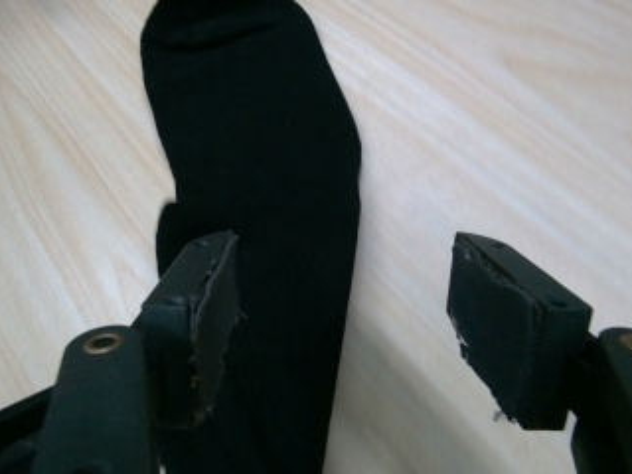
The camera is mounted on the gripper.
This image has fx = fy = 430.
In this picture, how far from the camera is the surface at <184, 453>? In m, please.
Roughly 0.131 m from the viewpoint.

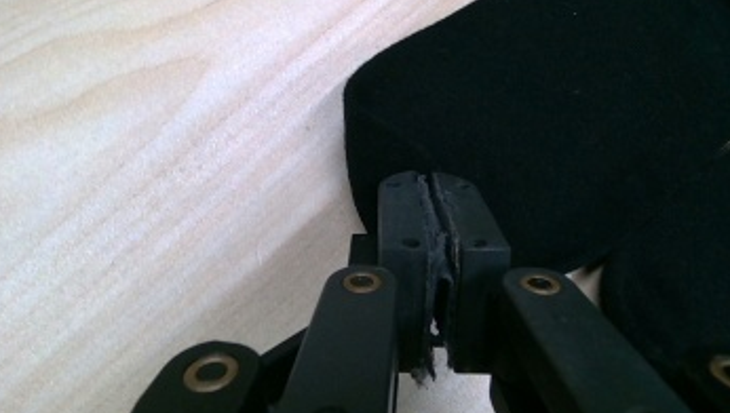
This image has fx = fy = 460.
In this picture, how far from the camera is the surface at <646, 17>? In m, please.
Roughly 0.141 m from the viewpoint.

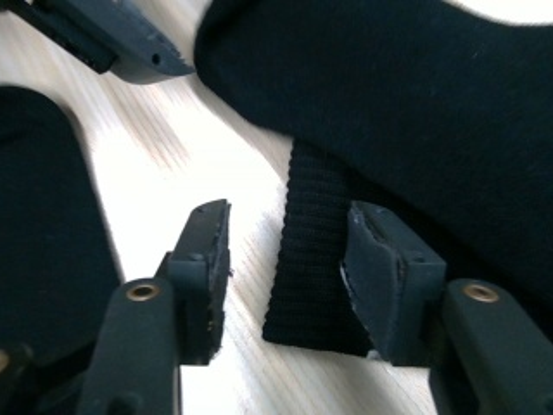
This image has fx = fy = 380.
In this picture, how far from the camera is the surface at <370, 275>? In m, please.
Roughly 0.079 m from the viewpoint.

